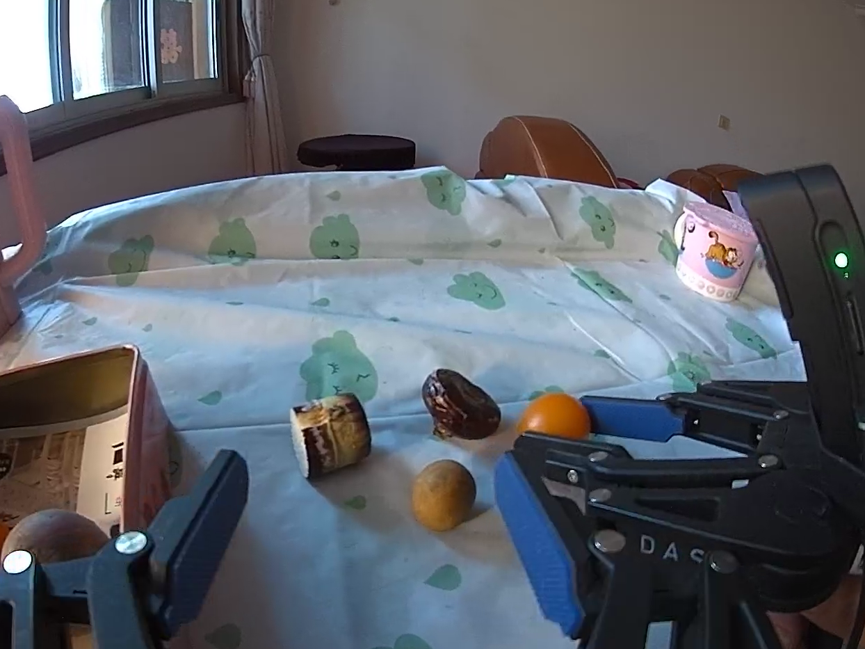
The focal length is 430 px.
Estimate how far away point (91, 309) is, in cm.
29.8
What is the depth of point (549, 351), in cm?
26.2
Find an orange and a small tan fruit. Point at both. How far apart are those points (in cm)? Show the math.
Orange: at (553, 415), depth ≈ 17.5 cm
Small tan fruit: at (445, 484), depth ≈ 15.7 cm
Offset in the image plane ≈ 5.7 cm
Depth offset = 17.5 − 15.7 = 1.8 cm
Straight-line distance = √(offset in the image plane² + depth offset²) = √(5.7² + 1.8²) = 6.0 cm
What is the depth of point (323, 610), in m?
0.13
